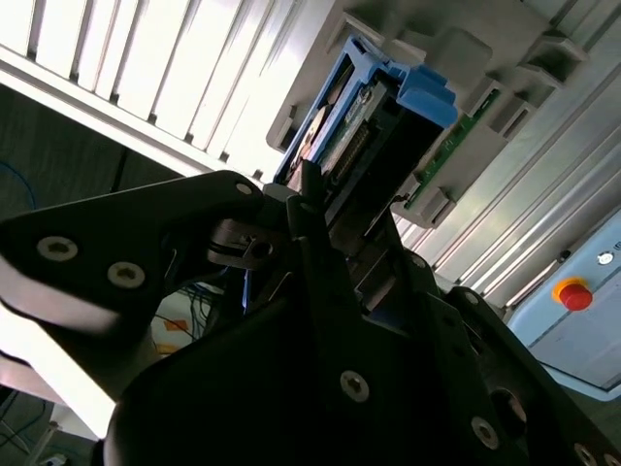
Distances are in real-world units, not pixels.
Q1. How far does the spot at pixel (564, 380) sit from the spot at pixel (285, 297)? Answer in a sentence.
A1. Going straight from the spot at pixel (285, 297) to the spot at pixel (564, 380) covers 0.569 m.

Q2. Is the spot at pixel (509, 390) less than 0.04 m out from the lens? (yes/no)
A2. No.

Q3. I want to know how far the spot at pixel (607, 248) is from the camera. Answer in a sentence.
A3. From where the picture was taken, the spot at pixel (607, 248) is about 0.398 m away.

